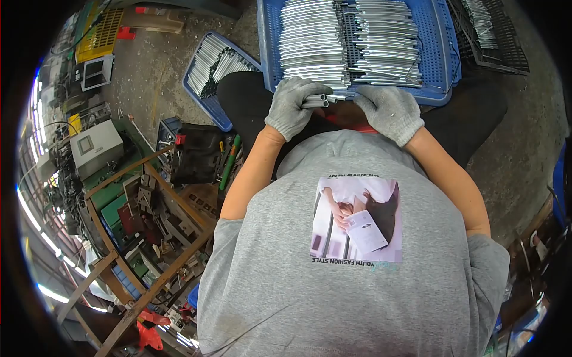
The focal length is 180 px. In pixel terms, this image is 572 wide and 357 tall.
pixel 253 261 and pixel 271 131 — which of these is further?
pixel 271 131

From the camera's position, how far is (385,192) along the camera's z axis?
0.18 meters

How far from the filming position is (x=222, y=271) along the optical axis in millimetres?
207

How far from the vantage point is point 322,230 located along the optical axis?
0.599 feet

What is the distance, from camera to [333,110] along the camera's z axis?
2.443 feet

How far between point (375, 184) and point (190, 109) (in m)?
1.18

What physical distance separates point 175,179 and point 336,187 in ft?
4.07

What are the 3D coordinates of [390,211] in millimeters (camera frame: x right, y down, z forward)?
(94, 35, 171)

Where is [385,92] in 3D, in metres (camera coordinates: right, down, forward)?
(0.126, -0.125, 0.225)

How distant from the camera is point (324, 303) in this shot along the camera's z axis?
0.449 feet

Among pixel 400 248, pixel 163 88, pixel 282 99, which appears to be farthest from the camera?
pixel 163 88

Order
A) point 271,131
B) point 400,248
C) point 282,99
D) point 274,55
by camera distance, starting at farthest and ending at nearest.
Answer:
point 274,55 > point 271,131 > point 282,99 > point 400,248

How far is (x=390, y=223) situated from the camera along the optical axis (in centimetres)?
16.5

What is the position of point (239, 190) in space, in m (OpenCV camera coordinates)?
(-0.109, 0.023, 0.322)

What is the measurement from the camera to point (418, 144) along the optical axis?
0.22 meters

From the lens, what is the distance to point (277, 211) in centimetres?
20.7

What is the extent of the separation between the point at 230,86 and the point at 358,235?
437 mm

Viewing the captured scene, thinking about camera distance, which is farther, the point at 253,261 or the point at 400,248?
the point at 253,261

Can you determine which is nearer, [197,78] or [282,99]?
[282,99]

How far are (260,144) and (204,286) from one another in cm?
25.3

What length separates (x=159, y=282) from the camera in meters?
0.39

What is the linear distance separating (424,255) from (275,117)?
0.951 ft

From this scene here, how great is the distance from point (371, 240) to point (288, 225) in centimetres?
8.9
